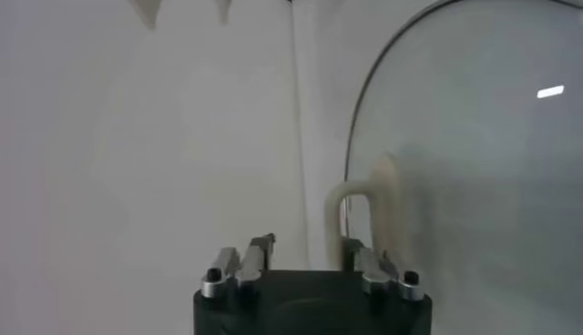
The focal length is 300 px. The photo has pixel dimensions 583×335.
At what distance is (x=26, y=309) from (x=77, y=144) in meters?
0.31

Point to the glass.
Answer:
[475,155]

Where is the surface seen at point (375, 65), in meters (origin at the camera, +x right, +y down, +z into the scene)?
(0.074, -0.093, 0.263)

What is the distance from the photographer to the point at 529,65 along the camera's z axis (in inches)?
5.06

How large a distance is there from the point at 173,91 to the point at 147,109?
0.06m

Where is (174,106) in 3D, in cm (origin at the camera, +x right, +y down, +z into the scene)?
(-21.5, -12.0, 55.1)

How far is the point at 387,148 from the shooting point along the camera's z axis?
0.26m

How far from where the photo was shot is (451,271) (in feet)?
0.61

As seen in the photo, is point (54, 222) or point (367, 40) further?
point (54, 222)

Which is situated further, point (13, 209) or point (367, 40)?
point (13, 209)

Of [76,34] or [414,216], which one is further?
[76,34]

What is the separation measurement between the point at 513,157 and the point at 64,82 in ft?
2.14

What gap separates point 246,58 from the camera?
0.56 meters

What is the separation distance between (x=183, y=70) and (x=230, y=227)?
30.3cm

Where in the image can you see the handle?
[334, 218]

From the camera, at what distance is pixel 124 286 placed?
0.56 metres

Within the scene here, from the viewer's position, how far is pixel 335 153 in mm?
390

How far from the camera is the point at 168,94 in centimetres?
54.8

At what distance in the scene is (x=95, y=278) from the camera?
1.799 ft
